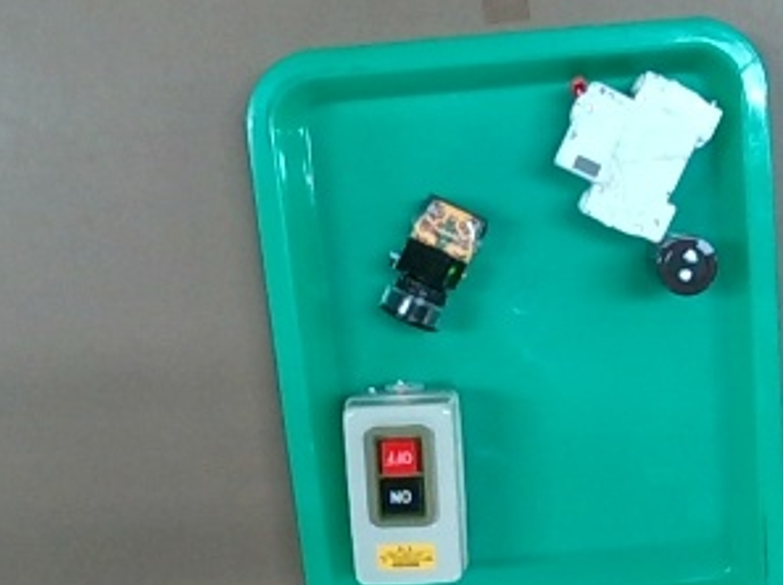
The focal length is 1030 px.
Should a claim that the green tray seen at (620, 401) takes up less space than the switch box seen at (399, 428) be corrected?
Yes.
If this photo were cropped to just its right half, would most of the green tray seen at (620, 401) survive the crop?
Yes.
